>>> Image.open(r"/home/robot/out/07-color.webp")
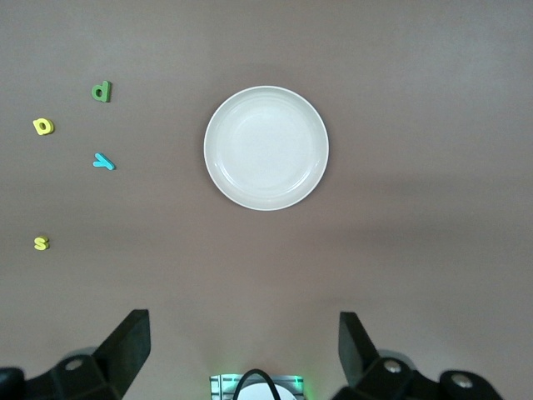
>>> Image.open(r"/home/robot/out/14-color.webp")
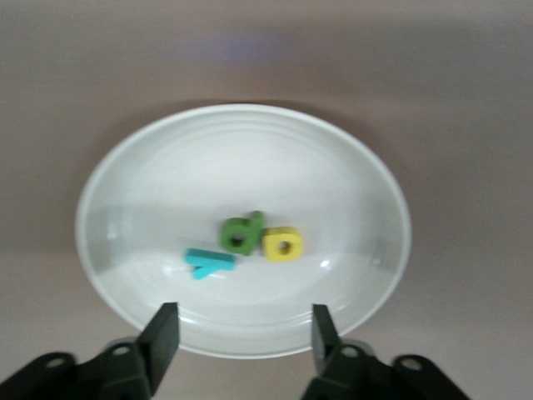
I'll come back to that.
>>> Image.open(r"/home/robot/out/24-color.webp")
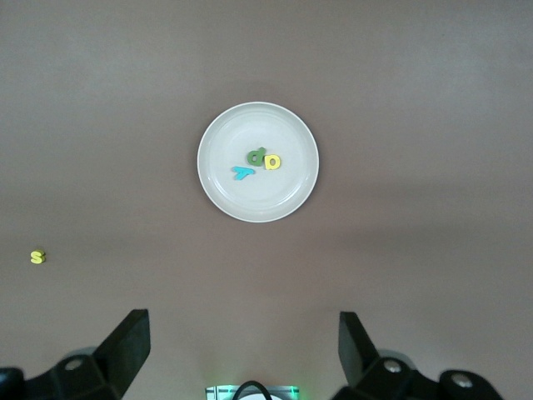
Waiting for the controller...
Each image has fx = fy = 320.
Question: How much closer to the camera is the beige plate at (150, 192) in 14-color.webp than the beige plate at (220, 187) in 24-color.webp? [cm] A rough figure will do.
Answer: 36cm

